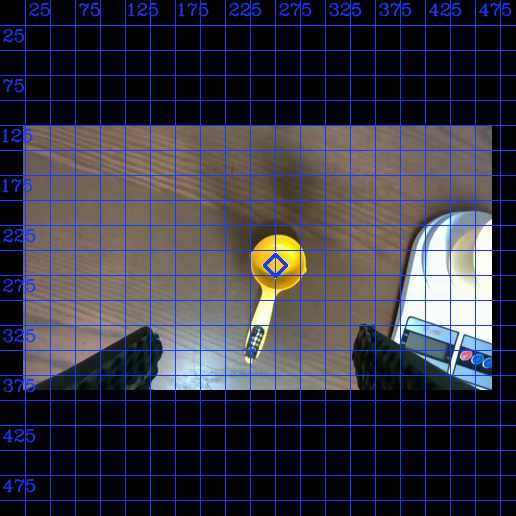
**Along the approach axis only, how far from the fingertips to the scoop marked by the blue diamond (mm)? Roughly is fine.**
200

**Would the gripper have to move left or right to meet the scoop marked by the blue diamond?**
right

